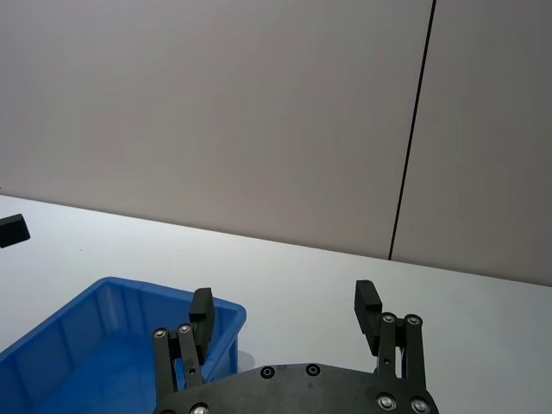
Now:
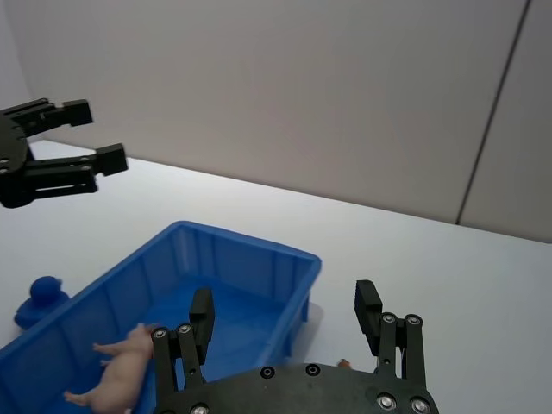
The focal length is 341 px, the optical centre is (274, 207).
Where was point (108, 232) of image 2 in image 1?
[35, 291]
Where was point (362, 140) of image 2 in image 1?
[295, 184]
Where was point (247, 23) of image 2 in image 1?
[180, 79]
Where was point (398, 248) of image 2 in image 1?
[332, 288]
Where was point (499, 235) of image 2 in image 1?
[426, 268]
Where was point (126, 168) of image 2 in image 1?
[28, 237]
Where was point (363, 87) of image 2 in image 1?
[291, 136]
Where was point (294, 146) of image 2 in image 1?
[232, 192]
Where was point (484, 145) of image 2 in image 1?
[403, 185]
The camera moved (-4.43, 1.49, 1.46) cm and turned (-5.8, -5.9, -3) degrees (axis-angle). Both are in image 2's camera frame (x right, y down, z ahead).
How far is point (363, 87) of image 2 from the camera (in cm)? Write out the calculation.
In image 1: (291, 136)
Lens distortion: small
With the camera's turn undone = (291, 136) rotated by (5.8, 5.9, 3) degrees = (332, 100)
Disparity in x = 332 − 363 = -31 px
Pixels from centre = 332 − 274 = 58 px
Depth = (focal length × move right − pixels from centre × move ahead) / disparity = (341 × (-4.43) − 58 × 1.46) / (-31) = (-1510.63 − 84.68) / (-31) = -1595.31 / (-31) = 51.5 cm
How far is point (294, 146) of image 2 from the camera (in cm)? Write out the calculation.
In image 1: (232, 192)
Lens distortion: small
With the camera's turn undone = (232, 192) rotated by (5.8, 5.9, 3) degrees = (269, 156)
Disparity in x = 269 − 294 = -25 px
Pixels from centre = 269 − 274 = -5 px
Depth = (focal length × move right − pixels from centre × move ahead) / disparity = (341 × (-4.43) − (-5) × 1.46) / (-25) = (-1510.63 − (-7.3)) / (-25) = -1503.33 / (-25) = 60.1 cm
